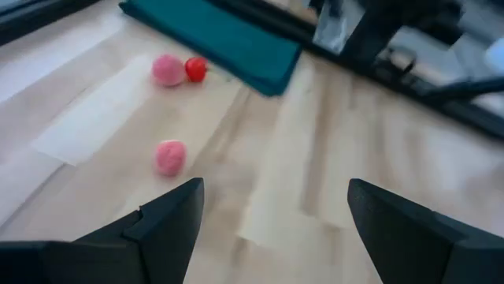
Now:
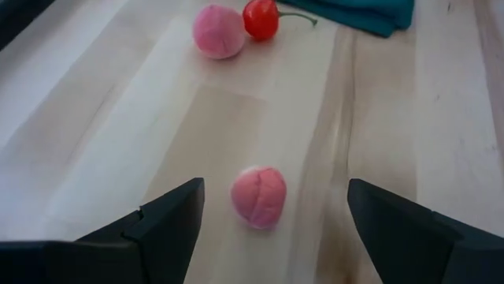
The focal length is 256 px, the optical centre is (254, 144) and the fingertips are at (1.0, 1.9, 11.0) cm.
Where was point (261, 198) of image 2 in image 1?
[170, 154]
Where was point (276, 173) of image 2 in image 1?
[182, 145]
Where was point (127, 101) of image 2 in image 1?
[99, 95]
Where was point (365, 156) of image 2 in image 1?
[236, 155]
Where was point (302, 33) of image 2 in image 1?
[219, 83]
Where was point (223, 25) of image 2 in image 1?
[171, 67]
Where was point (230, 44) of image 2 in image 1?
[174, 78]
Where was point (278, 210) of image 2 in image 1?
[178, 162]
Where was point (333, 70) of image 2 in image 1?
[232, 107]
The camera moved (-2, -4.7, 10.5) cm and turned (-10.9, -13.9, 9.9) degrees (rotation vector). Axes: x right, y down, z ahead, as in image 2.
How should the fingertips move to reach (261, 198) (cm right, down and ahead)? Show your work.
Same point in image 1: (170, 154)
Lens distortion: small
Corrected for the turn = (170, 154) rotated by (10.9, 13.9, -9.9) degrees = (233, 114)
Disparity in y = 114 − 198 = -84 px
Pixels from centre = 114 − 144 = -30 px
Depth = (focal length × move down − pixels from centre × move ahead) ÷ disparity = (256 × (-4.7) − (-30) × 10.5) ÷ (-84) = (-1203.2 − (-315)) ÷ (-84) = -888.2 ÷ (-84) = 10.6 cm
Right of the camera = (x − centre x) × depth ÷ focal length = (261 − 254) × 10.6 ÷ 256 = 0.3 cm
Down from the camera = (y − centre y) × depth ÷ focal length = (198 − 144) × 10.6 ÷ 256 = 2.2 cm
From the fingertips = (right, down, depth) − fingertips = (0.3, 2.2, 10.6) − (1.0, 1.9, 11.0) = (-0.7, 0.3, -0.4) cm
Between the fingers? yes
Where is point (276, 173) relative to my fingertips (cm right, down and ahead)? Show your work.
Same point in image 1: (182, 145)
Lens distortion: small
Corrected for the turn = (182, 145) rotated by (10.9, 13.9, -9.9) degrees = (242, 104)
Disparity in y = 104 − 173 = -69 px
Pixels from centre = 104 − 144 = -40 px
Depth = (focal length × move down − pixels from centre × move ahead) ÷ disparity = (256 × (-4.7) − (-40) × 10.5) ÷ (-69) = (-1203.2 − (-420)) ÷ (-69) = -783.2 ÷ (-69) = 11.4 cm
Right of the camera = (x − centre x) × depth ÷ focal length = (276 − 254) × 11.4 ÷ 256 = 1.0 cm
Down from the camera = (y − centre y) × depth ÷ focal length = (173 − 144) × 11.4 ÷ 256 = 1.3 cm
From the fingertips = (right, down, depth) − fingertips = (1.0, 1.3, 11.4) − (1.0, 1.9, 11.0) = (0.0, -0.6, 0.4) cm
Between the fingers? maybe
